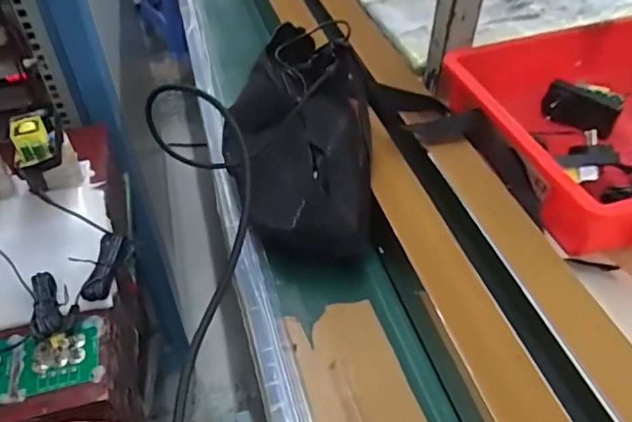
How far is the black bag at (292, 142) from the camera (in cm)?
56.2
